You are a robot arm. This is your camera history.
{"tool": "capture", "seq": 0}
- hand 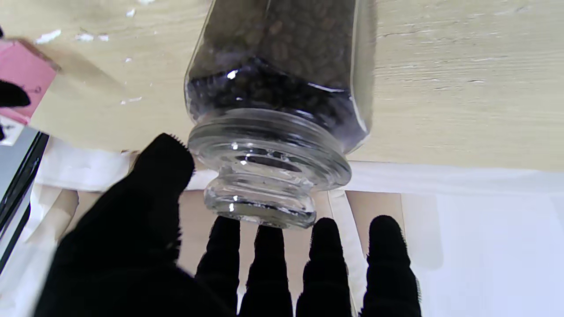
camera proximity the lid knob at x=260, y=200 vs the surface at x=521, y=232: lid knob at x=260, y=200
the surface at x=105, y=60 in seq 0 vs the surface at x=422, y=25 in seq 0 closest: surface at x=422, y=25 in seq 0
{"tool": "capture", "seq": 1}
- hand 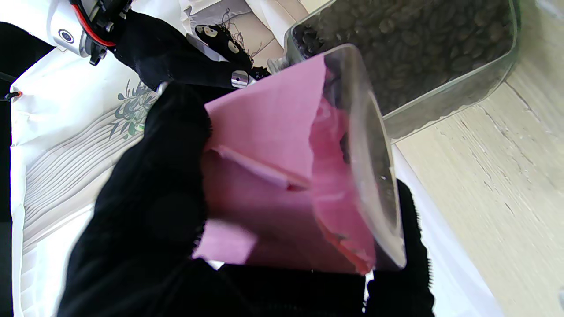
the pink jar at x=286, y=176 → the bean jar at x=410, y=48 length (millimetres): 123
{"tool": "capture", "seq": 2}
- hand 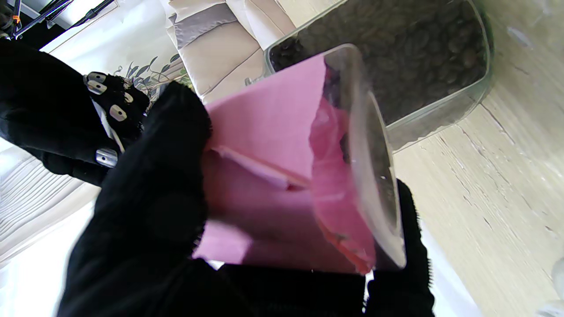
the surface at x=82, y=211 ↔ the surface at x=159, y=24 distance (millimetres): 668
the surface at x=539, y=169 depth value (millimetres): 153
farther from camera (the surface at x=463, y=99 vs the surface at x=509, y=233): surface at x=509, y=233
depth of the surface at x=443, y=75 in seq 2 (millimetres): 137
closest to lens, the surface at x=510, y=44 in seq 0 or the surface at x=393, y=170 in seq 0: surface at x=510, y=44 in seq 0
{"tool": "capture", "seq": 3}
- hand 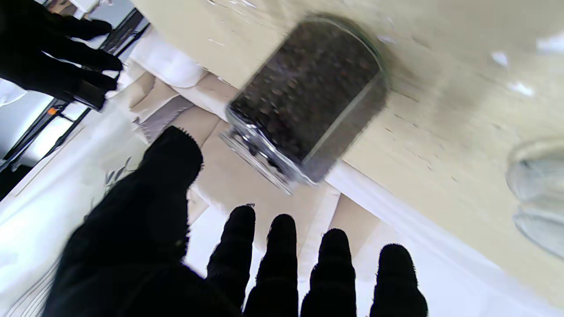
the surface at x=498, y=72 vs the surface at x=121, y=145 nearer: surface at x=498, y=72
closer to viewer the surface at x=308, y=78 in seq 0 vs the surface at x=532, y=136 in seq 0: surface at x=308, y=78 in seq 0
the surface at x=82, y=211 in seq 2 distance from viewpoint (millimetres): 633
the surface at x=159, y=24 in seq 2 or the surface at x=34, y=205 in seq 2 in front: surface at x=34, y=205 in seq 2
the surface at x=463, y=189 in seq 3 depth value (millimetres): 286
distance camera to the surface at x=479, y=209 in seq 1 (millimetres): 297
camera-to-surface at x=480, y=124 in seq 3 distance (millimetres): 191
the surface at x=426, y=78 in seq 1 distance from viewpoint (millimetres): 142
